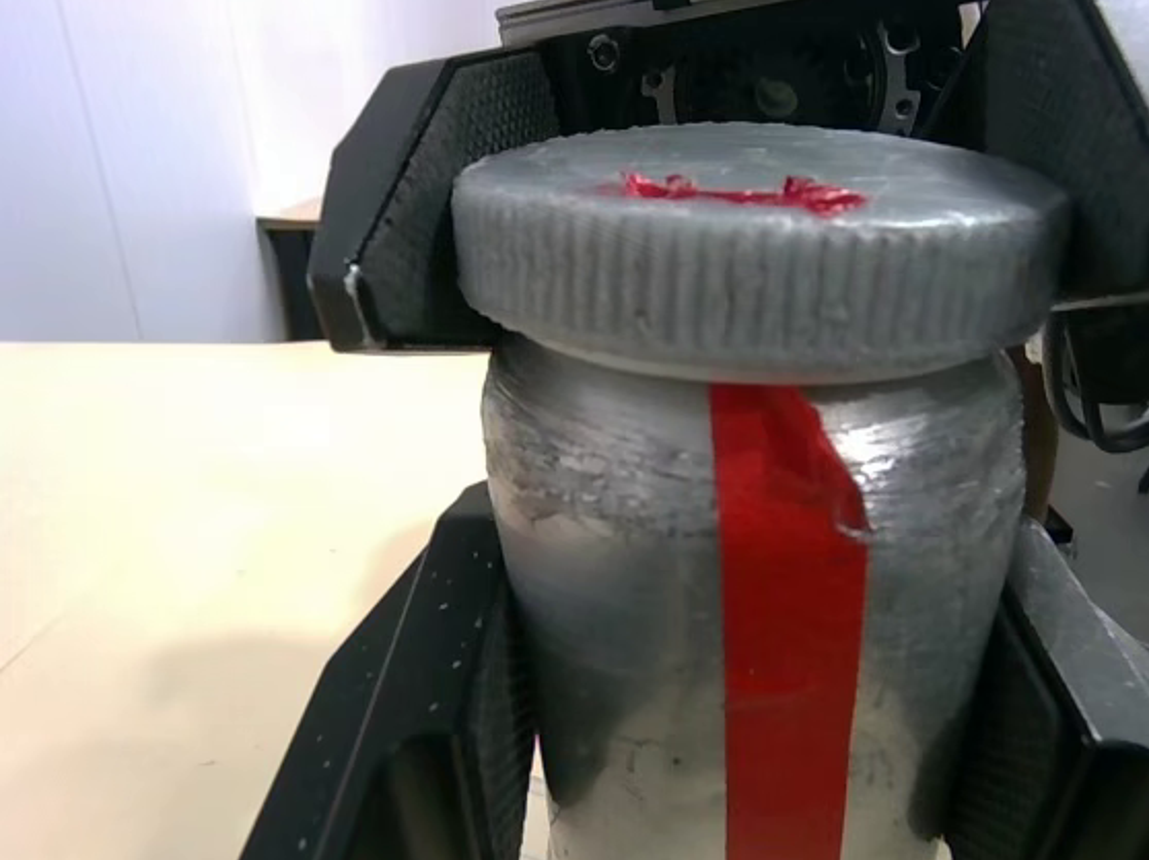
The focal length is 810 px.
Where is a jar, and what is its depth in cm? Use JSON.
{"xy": [752, 626], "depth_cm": 5.8}
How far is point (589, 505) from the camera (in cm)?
5.9
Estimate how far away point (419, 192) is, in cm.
6.4
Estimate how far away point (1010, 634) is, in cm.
6.5
